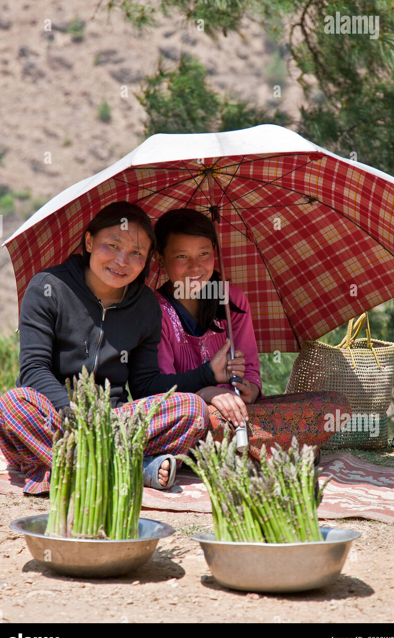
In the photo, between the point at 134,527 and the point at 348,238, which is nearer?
the point at 134,527

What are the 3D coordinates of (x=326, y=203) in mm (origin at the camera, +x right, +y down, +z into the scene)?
(705, -625, 7543)

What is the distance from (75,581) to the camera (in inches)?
176

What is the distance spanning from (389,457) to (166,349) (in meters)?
1.84

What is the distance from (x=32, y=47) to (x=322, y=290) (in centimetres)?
4342

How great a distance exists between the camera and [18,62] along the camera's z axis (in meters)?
50.2

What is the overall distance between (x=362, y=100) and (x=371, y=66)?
0.34 meters

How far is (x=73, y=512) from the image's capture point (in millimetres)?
4429

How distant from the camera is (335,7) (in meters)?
12.5

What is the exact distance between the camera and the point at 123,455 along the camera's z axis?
4.50 m

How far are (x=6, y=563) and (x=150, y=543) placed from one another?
63cm

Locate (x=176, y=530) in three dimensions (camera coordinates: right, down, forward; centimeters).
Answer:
(-9, 87, 571)

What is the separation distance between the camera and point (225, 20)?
43.4 ft

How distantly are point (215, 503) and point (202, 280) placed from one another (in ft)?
10.7

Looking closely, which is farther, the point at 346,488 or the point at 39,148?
the point at 39,148

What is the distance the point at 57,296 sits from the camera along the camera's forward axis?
6.63 metres

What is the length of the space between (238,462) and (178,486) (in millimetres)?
2473

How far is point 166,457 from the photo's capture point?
6.51m

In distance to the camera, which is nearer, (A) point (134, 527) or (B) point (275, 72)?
(A) point (134, 527)

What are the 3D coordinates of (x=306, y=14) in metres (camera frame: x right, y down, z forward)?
(1.09, -3.06, 13.94)

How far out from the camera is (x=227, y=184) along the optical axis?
7.78 metres
